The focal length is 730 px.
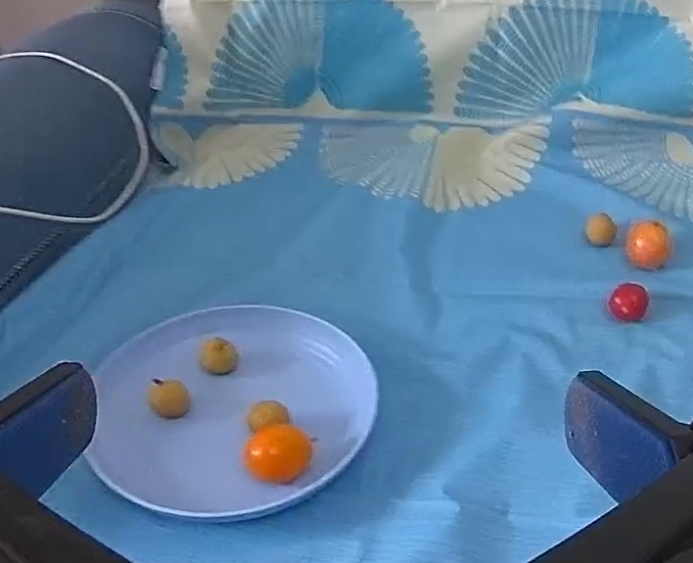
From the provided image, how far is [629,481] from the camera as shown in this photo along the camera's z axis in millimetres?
106

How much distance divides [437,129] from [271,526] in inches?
19.28

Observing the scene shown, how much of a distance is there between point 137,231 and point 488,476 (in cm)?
42.2

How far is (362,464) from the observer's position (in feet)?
1.452

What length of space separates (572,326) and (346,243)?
211mm

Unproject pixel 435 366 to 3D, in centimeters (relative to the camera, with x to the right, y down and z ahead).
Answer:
(6.2, 6.0, 51.0)

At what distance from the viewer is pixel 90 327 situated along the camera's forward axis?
57.4 centimetres

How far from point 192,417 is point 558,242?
0.335 m

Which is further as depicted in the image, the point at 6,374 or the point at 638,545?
the point at 6,374

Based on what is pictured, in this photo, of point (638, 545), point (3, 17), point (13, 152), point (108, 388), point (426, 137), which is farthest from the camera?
point (3, 17)

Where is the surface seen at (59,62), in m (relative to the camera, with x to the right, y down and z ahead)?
(-0.299, -0.222, 0.695)

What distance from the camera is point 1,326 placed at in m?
0.565

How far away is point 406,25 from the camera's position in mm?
750

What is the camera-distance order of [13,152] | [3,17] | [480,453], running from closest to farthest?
1. [480,453]
2. [13,152]
3. [3,17]

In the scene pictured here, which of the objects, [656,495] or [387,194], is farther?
[387,194]

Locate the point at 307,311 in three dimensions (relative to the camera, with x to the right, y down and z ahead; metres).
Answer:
(-0.030, 0.024, 0.571)

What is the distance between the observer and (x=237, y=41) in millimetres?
787

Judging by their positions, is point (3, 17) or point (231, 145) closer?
point (231, 145)

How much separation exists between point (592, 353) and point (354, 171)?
330mm

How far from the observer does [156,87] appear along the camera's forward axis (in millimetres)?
800

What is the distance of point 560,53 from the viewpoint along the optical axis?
0.719 meters

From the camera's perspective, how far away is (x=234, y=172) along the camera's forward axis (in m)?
0.775

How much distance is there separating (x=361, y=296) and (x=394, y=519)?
0.217 meters
